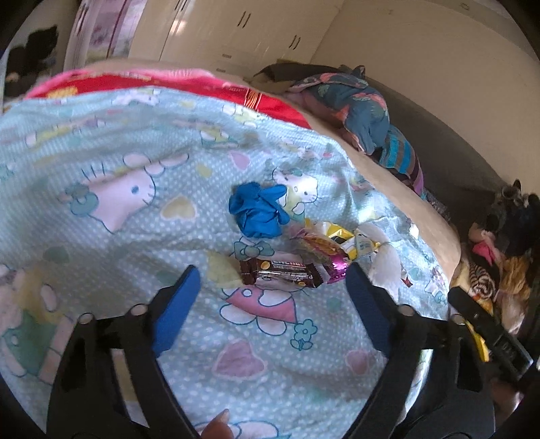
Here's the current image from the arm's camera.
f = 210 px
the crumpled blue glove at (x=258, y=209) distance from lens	21.4 cm.
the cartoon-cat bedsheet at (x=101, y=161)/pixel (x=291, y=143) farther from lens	Pixel (x=291, y=143).
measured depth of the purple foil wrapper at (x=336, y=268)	17.4 cm.
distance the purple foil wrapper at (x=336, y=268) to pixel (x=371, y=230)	12.3 cm.
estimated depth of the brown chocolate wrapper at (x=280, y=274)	16.8 cm.
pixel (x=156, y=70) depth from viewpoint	53.1 cm.
